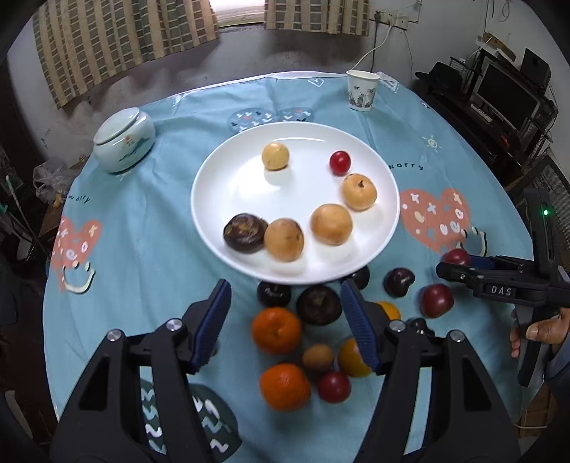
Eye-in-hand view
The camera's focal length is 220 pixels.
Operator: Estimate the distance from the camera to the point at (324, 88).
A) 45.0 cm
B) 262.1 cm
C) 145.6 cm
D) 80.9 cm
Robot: A
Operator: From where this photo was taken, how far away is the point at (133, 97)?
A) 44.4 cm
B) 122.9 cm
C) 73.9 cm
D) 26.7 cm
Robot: C
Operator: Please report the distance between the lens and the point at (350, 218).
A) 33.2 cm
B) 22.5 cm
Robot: B
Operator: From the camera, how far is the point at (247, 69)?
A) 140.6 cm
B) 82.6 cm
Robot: B
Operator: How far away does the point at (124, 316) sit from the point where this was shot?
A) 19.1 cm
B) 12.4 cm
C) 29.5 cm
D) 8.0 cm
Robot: A
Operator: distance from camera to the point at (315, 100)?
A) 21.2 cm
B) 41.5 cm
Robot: B
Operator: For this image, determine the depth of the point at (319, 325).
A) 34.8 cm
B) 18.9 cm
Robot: B
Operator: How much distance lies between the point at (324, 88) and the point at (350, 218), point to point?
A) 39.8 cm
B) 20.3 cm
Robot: A
